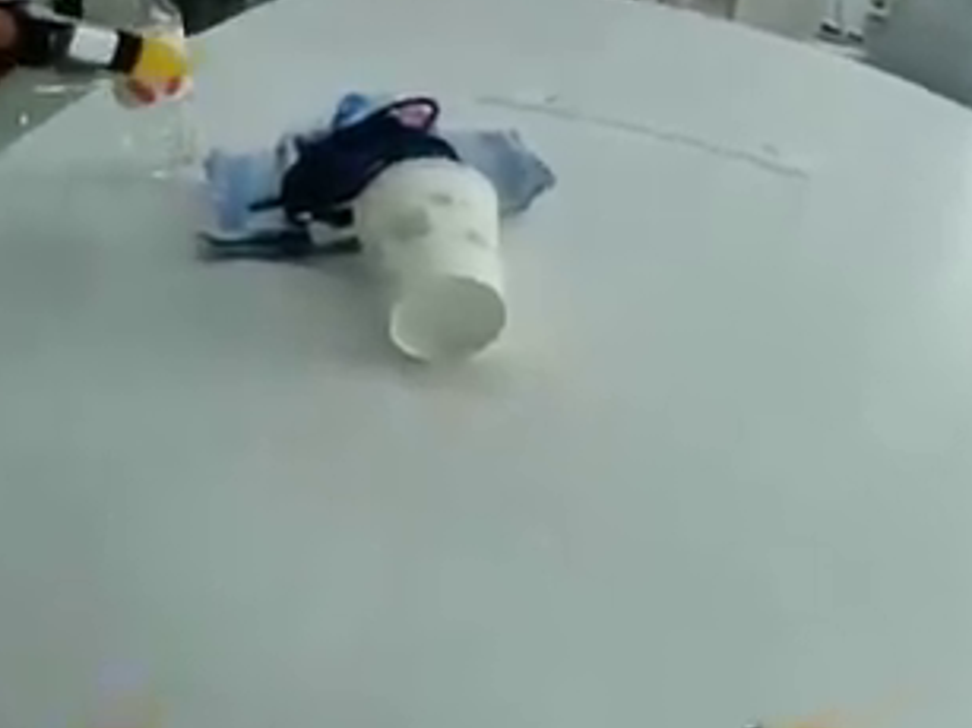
Operator: What would you say the width of the white paper cup is? (Unit: cm) No need to be exact. Format: JSON
Robot: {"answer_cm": 5}
Operator: What's the camera's distance to the white paper cup? (Unit: cm) No need to be exact. Format: JSON
Robot: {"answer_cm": 28}
Operator: How far apart are the blue cloth located at column 245, row 182 and the bottle located at column 163, row 144 in real space, point to point? (Unit: cm) No need to be exact. Format: JSON
Robot: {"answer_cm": 13}
